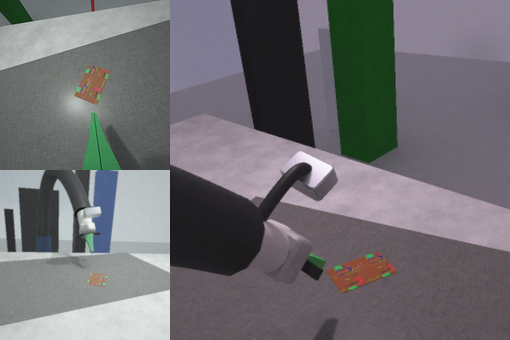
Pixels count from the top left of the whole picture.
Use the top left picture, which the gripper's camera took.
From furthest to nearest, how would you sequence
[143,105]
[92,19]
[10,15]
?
[10,15]
[92,19]
[143,105]

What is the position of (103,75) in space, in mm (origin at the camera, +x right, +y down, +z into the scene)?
(43, -22, 199)

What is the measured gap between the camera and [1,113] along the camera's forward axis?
204 millimetres

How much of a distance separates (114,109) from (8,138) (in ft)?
0.75

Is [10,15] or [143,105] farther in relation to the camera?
[10,15]

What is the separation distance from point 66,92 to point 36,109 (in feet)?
0.26

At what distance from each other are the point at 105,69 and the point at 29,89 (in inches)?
7.66

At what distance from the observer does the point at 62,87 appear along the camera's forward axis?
20.5cm

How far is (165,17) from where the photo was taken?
239 mm

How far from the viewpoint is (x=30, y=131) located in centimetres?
17.8

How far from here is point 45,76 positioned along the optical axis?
22.6 centimetres

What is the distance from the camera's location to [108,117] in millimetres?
165

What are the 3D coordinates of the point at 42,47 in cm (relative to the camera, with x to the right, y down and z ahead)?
(-13.3, -11.7, 27.1)

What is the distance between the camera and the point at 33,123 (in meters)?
0.18

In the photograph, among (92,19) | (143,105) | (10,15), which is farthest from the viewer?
(10,15)

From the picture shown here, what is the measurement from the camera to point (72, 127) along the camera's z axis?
0.552 feet

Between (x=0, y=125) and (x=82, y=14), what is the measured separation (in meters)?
0.40

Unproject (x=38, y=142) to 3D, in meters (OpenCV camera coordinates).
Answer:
(-0.090, 0.113, 0.167)

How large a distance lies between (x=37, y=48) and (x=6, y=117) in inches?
8.11

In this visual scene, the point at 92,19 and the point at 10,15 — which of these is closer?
the point at 92,19

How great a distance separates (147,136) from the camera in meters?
0.14

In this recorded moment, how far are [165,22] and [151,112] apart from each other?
24.6cm
